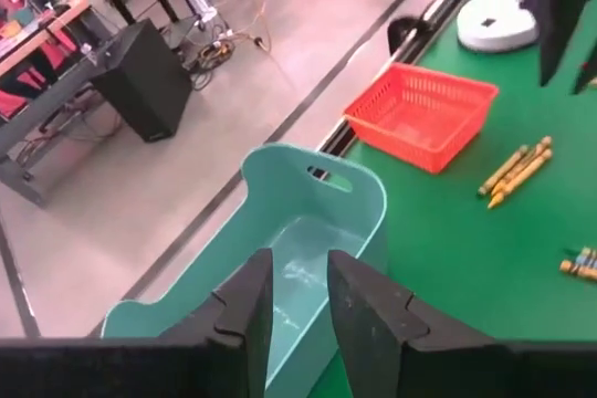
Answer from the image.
### How far is the yellow crayon at 546,155 in front of your fingers, counting only the gripper's forward direction?
A: 279 mm B: 154 mm
A

### Relative to where the hand is now, is the teal bin at 303,216 left or right?
A: right B: left
A

### Tell me whether the jaws would still fall short of the teal bin at 303,216 once pushed 500 mm along their axis.
A: Yes B: No
B

